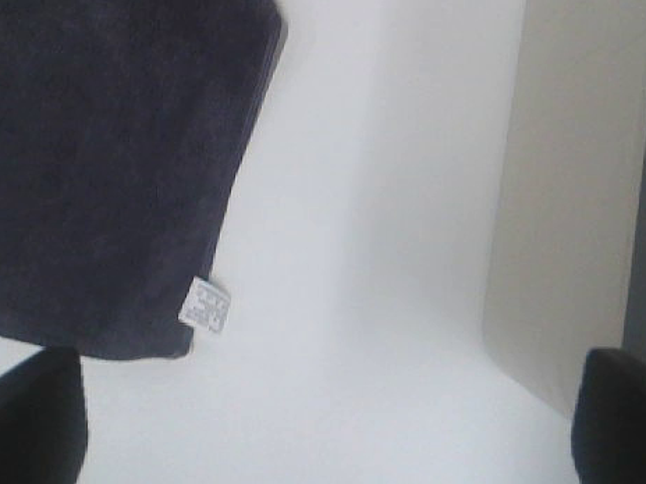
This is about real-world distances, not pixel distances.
What distance is there between the spot at x=332, y=309 and the spot at x=46, y=228? Don't use digits.

One hundred fifty-eight millimetres.

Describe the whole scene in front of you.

A dark cloth with a small white tag on its edge lies on a white surface at the left. On the right is a beige object with a rounded corner, with a darker strip beside it. Two dark gripper fingers show at the bottom corners of the view.

What distance separates the towel @ x=53, y=117 from the spot at x=190, y=59? Don't use digits.

Seventy-nine millimetres.

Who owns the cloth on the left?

I can't tell from the photo.

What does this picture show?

It shows a dark, soft-looking cloth with a white tag on a white surface, with part of a beige object to the right and dark gripper fingers at the lower corners.

